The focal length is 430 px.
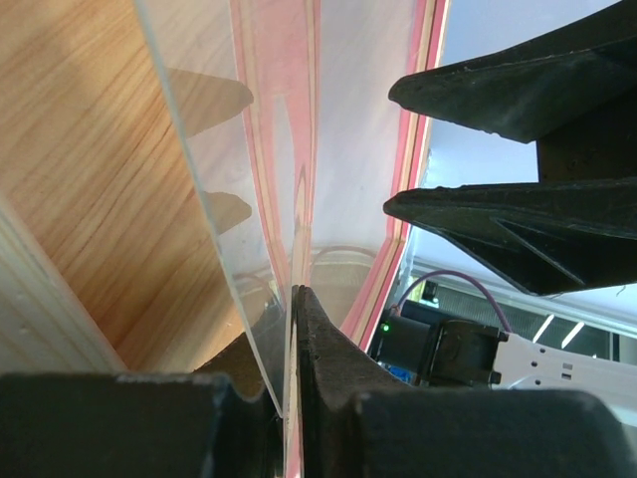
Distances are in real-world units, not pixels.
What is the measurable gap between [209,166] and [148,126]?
0.03 meters

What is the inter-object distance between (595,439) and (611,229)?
122mm

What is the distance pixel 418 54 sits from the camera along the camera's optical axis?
313 mm

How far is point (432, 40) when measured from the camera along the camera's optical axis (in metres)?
0.31

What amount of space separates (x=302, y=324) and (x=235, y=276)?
0.04 metres

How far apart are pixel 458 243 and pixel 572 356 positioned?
0.36m

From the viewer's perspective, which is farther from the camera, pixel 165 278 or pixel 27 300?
pixel 165 278

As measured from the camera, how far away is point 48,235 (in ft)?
0.23

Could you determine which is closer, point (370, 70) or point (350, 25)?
point (350, 25)

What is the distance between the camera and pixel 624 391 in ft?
1.37

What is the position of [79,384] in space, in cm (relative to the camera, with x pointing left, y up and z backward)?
(1.9, -1.1, -3.2)

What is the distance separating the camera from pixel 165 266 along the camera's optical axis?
0.343 ft

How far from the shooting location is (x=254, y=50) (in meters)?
0.12

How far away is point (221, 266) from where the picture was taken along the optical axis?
0.426 ft

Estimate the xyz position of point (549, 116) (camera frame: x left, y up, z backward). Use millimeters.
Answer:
(-96, 51, -183)

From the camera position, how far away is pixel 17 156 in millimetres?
62

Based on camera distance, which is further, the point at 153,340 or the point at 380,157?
the point at 380,157
